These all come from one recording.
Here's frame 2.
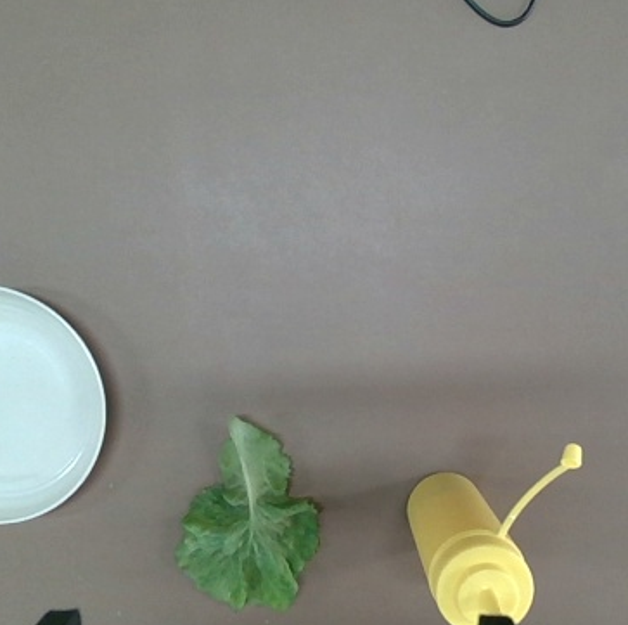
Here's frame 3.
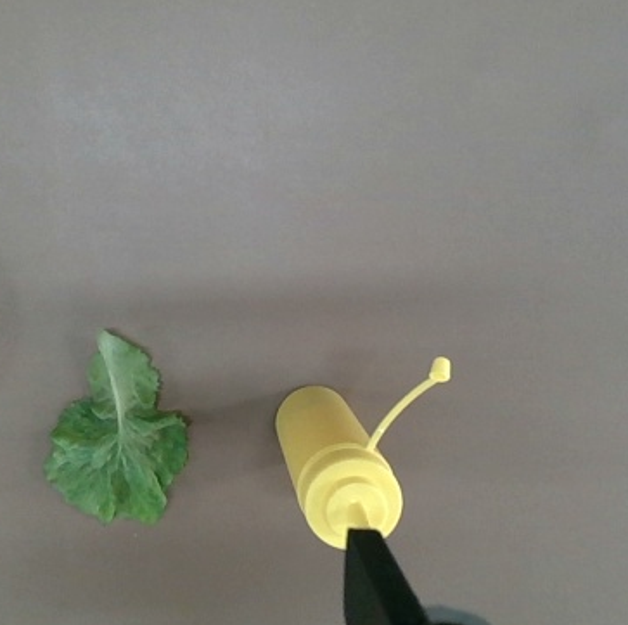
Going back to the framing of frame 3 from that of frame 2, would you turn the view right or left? right
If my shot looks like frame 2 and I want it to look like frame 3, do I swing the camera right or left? right
